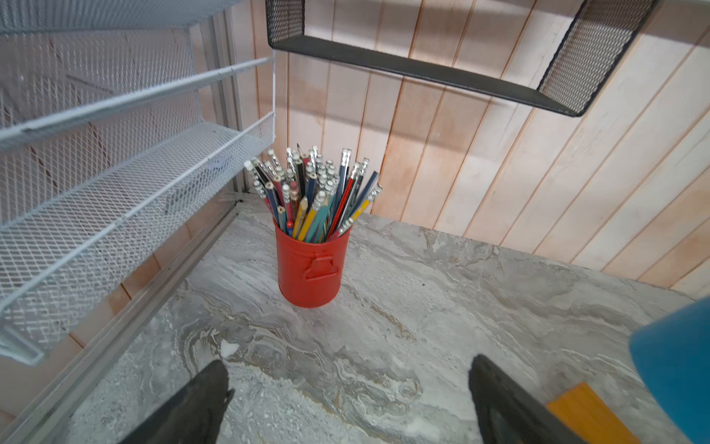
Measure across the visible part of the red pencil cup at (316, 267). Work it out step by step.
Physical size ≈ 8.0 cm
Edge pixels: (277, 264), (342, 269)
Apparent size = √((342 − 277)² + (269 − 264)²) = 65 px
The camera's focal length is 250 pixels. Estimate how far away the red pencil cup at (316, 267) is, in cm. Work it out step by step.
Depth = focal length × physical size / apparent size = 250 × 8.0 / 65 = 30.8 cm
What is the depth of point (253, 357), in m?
0.28
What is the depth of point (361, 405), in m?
0.27
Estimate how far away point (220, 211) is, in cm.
48.7
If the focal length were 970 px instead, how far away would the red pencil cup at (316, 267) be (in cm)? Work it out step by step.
Depth = focal length × physical size / apparent size = 970 × 8.0 / 65 = 119.4 cm
